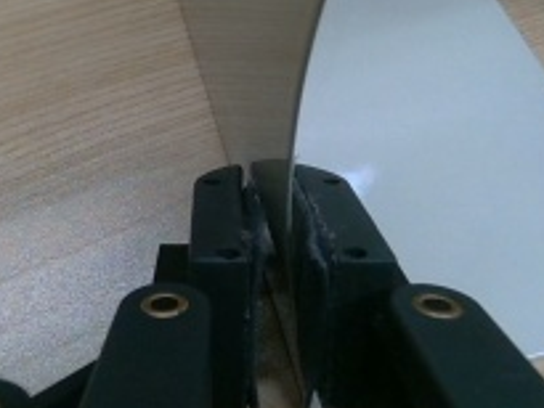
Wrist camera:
Tell me the distance between the camera and the surface at x=6, y=30. I need it in centimetres.
13.4 cm
Tell me the distance between the camera and the surface at x=508, y=133. I need it in centimetres.
14.1 cm
Tell me the distance between the camera and the surface at x=433, y=133. I need it in centimetres.
13.7 cm
